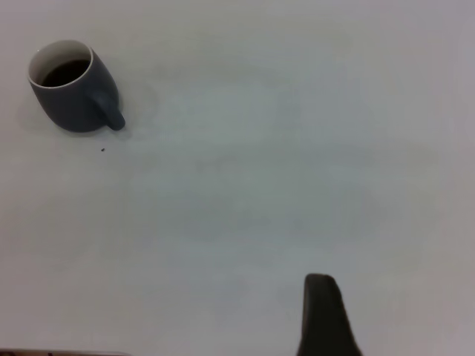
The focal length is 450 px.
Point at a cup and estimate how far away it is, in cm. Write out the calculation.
Pixel: (73, 89)
Opposite edges: (49, 44), (97, 128)
Apparent span = √((97 - 49)² + (128 - 44)²) = 97 px
Real span ≈ 12.1 cm
Distance from the camera = focal length × real span / apparent span = 450 × 12.1 / 97 = 56.1 cm
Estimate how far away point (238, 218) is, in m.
0.53
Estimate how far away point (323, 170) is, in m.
0.55
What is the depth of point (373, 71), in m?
0.62
